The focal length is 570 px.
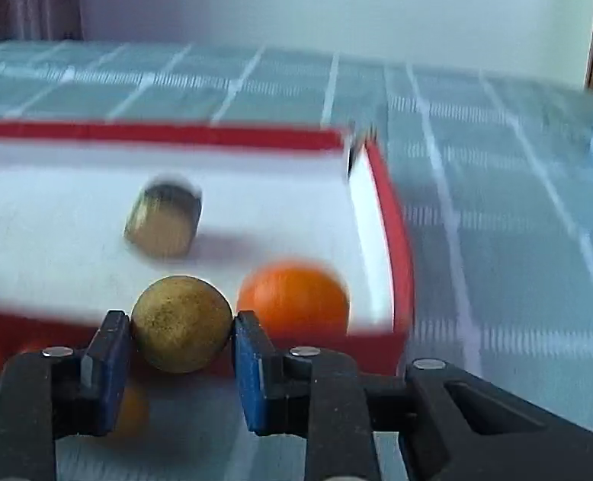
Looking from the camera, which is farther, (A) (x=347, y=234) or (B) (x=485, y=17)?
(B) (x=485, y=17)

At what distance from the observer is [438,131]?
0.48m

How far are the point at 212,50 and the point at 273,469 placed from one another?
1.882 feet

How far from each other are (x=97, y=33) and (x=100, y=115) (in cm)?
104.6

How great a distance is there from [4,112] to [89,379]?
0.45m

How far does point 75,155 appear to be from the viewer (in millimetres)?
362

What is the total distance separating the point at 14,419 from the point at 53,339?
142 mm

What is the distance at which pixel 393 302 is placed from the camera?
243mm

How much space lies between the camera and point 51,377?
0.09 metres

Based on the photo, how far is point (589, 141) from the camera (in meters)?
0.50

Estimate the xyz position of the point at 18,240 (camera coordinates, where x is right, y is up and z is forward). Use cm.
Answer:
(-15.3, -0.2, 28.9)

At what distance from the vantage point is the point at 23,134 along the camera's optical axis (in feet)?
1.17

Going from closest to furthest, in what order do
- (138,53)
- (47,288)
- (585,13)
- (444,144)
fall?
1. (47,288)
2. (444,144)
3. (138,53)
4. (585,13)

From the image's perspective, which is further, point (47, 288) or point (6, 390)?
point (47, 288)

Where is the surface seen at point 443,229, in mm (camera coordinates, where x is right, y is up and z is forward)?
(90, 6, 339)

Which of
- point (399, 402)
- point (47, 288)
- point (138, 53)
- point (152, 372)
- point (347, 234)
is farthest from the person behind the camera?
point (138, 53)

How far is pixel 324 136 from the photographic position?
368 mm

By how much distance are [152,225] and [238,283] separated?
51mm

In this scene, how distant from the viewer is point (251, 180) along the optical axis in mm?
365

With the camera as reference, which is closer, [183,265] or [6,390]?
[6,390]

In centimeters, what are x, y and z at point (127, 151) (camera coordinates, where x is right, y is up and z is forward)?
(-11.2, 5.9, 36.4)

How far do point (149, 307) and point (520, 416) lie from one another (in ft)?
0.30

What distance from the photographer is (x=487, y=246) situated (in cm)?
32.5
